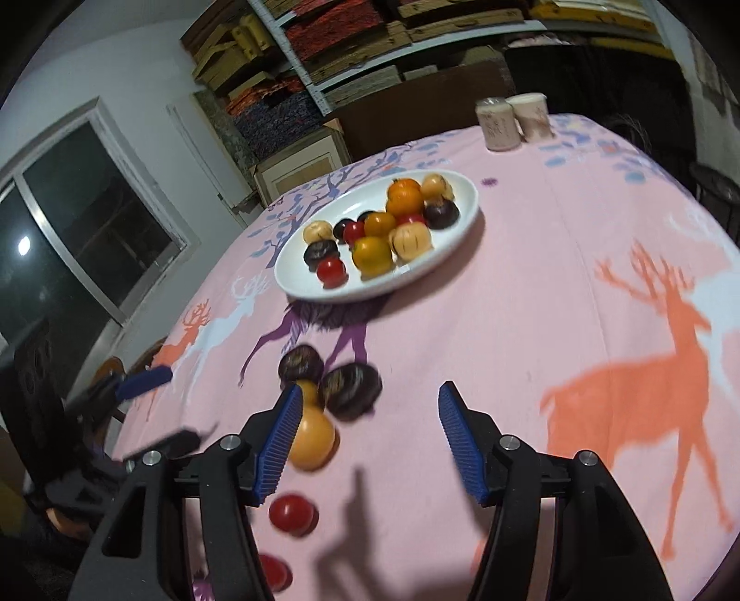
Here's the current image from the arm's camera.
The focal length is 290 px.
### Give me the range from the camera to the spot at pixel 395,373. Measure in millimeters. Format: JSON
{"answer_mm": 208}

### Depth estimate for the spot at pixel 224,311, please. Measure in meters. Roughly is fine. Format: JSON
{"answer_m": 0.40}

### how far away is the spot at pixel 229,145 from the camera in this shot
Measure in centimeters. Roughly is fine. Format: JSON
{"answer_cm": 137}

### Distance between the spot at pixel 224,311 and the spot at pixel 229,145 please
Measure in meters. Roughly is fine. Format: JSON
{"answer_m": 1.57}

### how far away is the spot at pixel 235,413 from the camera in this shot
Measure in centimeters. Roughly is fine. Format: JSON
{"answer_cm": 25}

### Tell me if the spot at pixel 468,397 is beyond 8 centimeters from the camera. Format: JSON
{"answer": true}

